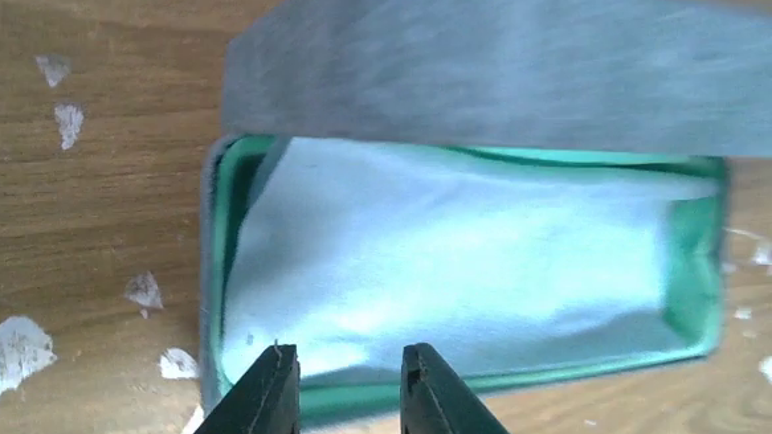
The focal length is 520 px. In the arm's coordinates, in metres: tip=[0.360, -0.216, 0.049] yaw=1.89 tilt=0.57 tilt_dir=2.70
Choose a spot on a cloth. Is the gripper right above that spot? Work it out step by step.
Cloth: pixel (379, 246)
Going straight down, the gripper lands at: (299, 332)
Offset right in the image ≈ 0.021 m
Offset up in the image ≈ 0.019 m
Image right, in the arm's axes = (cos(yaw), sin(yaw)) = (cos(1.89), sin(1.89)) = (-0.314, 0.949)
Image up, in the arm's axes = (-sin(yaw), cos(yaw)) = (-0.949, -0.314)
Move = offset right · image right + offset up · image up = 0.021 · (-0.314, 0.949) + 0.019 · (-0.949, -0.314) = (-0.025, 0.014) m
New position = tip + move = (0.360, -0.216) + (-0.025, 0.014) = (0.335, -0.202) m
Length of the move = √((-0.025)² + 0.014²) = 0.029 m
Lined up (within 0.02 m)? 0.029 ≥ 0.02, so no
